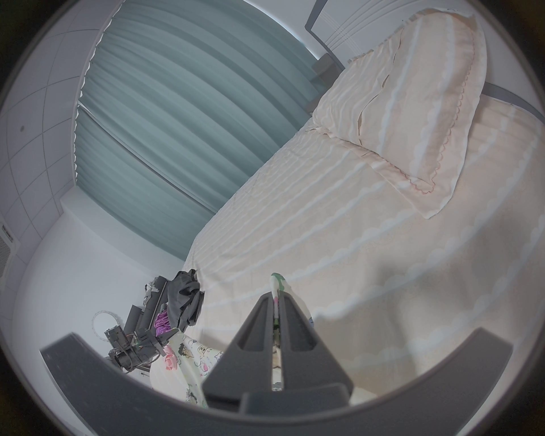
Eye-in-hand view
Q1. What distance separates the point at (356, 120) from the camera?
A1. approx. 26.2 cm

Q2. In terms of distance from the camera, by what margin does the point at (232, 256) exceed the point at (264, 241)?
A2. approx. 11.2 cm

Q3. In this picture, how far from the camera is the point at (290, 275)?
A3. approx. 26.9 cm

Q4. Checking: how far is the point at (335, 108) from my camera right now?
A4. approx. 37.9 cm

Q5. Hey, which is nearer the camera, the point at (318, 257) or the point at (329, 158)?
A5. the point at (318, 257)

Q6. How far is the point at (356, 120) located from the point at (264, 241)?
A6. approx. 38.4 cm

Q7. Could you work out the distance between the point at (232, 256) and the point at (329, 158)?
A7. approx. 46.3 cm

